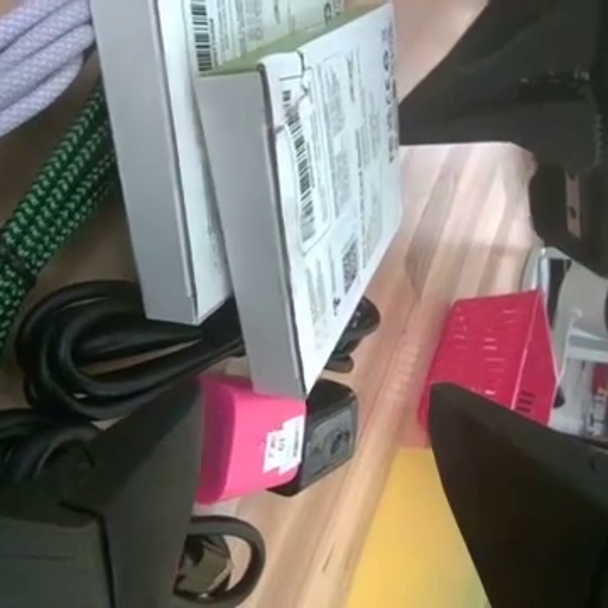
Prompt: Direction to move the red basket @ column 495, row 355 so it's aligned with the gripper (right/left, image frame)?
A) right
B) left
Response: B) left

Prompt: Horizontal direction for moving the red basket @ column 495, row 355 to the white box @ column 296, row 102? (left/right)
A) left
B) right
Response: A) left

Prompt: Using the wrist camera's axes, express the position of the red basket @ column 495, row 355 relative to the red-pink plug @ column 255, row 423 as left/right, up/down and forward/back distances.
A) 15 cm to the right, 0 cm up, 19 cm forward
B) 15 cm to the left, 0 cm up, 19 cm forward
Response: A) 15 cm to the right, 0 cm up, 19 cm forward

